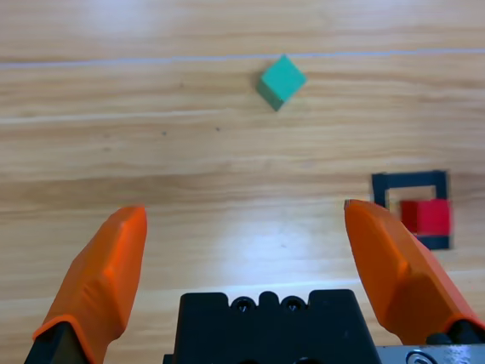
<question>If the teal-green cube seen at 282,79 were pushed toward the left edge of the photo, would it get horizontally farther from the red cube seen at 424,217?</question>
<answer>yes</answer>
<question>Scanning the photo from top to bottom, which of the teal-green cube seen at 282,79 or the red cube seen at 424,217 would you reach first?</question>
<answer>the teal-green cube</answer>
<question>Turn this photo 90° to the right: does the red cube seen at 424,217 end up below or above the teal-green cube seen at 282,79?</question>
<answer>below</answer>
<question>Were the photo printed and hung upside down on a wall, which of the red cube seen at 424,217 or the teal-green cube seen at 282,79 would be seen nearer the ceiling?</question>
<answer>the red cube</answer>
